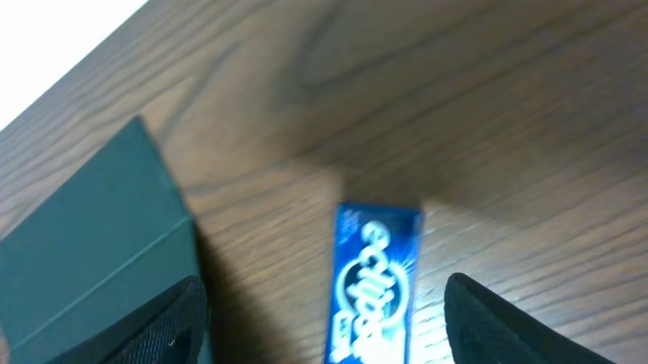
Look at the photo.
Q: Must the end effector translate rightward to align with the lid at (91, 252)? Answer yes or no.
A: no
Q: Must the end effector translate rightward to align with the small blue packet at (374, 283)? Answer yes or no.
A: yes
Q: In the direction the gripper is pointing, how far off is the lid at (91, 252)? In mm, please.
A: about 112 mm
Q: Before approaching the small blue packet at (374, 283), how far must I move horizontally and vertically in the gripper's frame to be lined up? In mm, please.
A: 23 mm right, then 29 mm down
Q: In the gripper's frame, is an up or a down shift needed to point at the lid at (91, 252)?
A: down
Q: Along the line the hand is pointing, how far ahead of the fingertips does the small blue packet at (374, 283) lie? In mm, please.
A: about 40 mm
